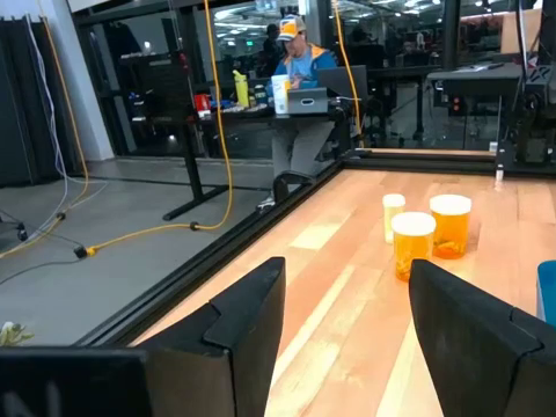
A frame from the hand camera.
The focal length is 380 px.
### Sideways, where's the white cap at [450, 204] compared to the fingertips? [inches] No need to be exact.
6 inches right.

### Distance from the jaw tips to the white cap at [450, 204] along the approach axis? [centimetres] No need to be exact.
31 centimetres.

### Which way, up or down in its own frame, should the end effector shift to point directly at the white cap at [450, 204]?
Down.

